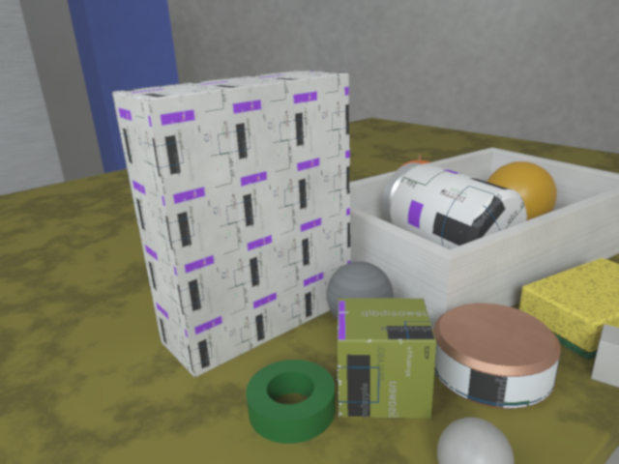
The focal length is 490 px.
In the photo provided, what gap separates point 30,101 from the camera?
137.5cm

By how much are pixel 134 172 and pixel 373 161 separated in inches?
24.70

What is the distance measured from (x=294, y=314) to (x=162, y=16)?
202.8 centimetres

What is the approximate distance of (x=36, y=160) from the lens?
1.426 m

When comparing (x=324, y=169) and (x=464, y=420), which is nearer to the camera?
(x=464, y=420)

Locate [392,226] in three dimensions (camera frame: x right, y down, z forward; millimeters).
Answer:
(73, -5, 427)

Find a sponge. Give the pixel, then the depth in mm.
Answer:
[576,304], 376 mm

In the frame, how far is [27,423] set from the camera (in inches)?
13.01

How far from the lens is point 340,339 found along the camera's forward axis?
0.300 m

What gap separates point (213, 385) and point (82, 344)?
13.4cm

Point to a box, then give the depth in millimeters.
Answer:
[239,205], 349 millimeters

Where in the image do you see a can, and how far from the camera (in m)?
[495,355], 0.321 m

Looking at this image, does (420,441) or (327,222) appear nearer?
(420,441)

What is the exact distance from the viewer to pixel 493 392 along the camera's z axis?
0.316 meters

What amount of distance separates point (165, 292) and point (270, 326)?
0.091m

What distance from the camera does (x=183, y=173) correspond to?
1.030 ft

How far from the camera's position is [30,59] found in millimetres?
1348

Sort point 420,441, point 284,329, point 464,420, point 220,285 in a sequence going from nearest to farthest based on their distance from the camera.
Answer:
1. point 464,420
2. point 420,441
3. point 220,285
4. point 284,329

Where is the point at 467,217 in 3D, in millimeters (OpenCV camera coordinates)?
(140, -13, 430)

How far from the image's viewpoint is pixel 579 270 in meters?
0.427
